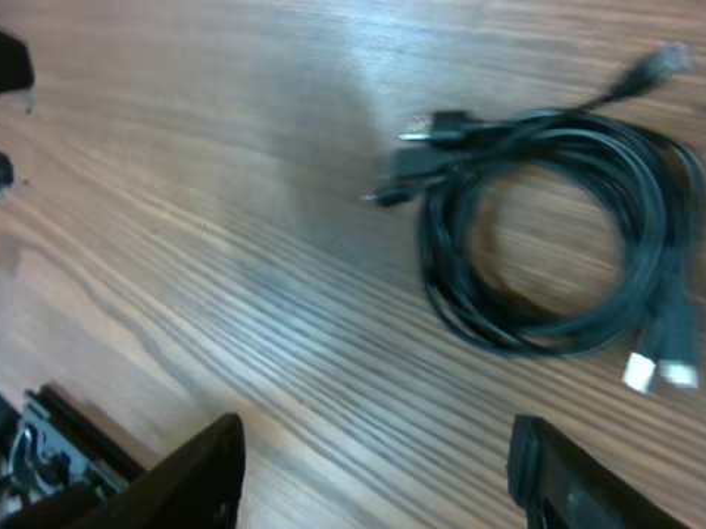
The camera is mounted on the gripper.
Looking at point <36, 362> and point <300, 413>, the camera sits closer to point <300, 413>.
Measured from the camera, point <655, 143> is 0.170 m away.
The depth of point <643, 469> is 0.189 m.
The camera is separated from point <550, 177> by 0.196 m.
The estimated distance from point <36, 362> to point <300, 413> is 0.325 m.
